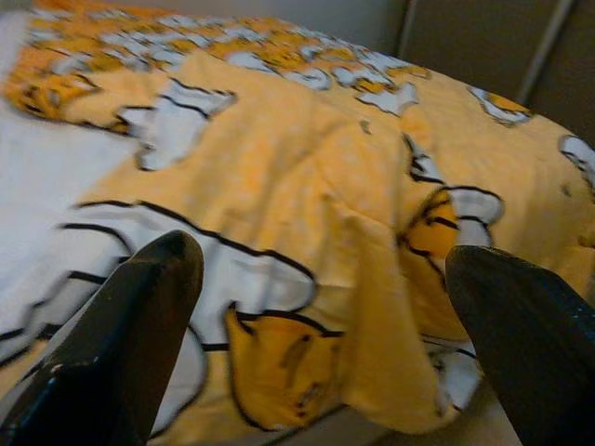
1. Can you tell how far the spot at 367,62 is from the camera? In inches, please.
Maybe 34.2 inches.
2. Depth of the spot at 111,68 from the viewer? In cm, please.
Maybe 68.3 centimeters.
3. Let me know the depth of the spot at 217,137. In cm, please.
41.8 centimeters or so.
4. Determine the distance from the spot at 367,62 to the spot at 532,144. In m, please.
It comes to 0.422 meters.
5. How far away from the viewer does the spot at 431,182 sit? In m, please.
0.399 meters from the camera.
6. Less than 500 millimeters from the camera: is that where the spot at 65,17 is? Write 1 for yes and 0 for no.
0
